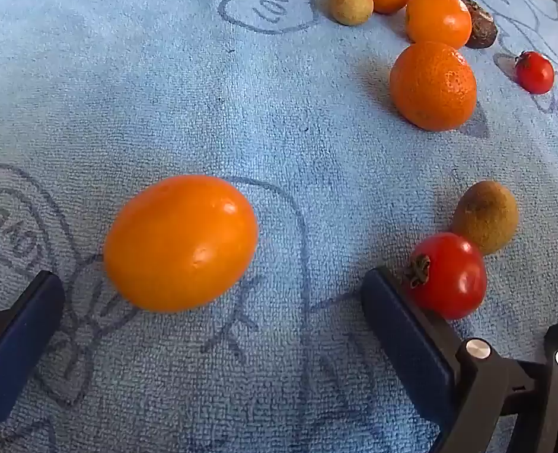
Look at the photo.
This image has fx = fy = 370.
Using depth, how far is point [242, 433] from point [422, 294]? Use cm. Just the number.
6.5

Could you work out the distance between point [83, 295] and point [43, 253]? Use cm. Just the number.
2.3

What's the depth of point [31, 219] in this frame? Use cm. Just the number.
11.2

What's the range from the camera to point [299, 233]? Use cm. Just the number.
12.3

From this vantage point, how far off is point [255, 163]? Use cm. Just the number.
13.4

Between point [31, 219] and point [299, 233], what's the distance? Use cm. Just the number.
9.8

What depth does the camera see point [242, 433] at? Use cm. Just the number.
9.1

